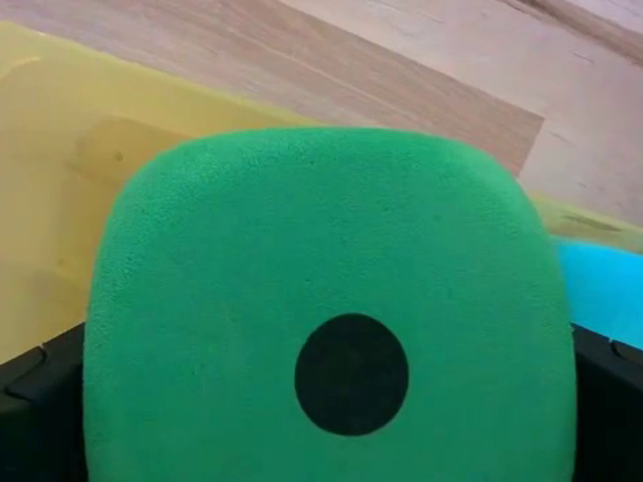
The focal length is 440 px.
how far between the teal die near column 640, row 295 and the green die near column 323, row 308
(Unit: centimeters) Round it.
9 cm
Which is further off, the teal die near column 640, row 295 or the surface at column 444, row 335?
the teal die near column 640, row 295
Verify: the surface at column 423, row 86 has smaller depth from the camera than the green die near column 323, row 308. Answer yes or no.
no
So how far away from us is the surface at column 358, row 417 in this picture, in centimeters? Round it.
6 cm
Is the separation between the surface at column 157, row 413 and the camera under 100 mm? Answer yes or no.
yes
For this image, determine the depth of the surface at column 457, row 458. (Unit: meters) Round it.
0.07 m
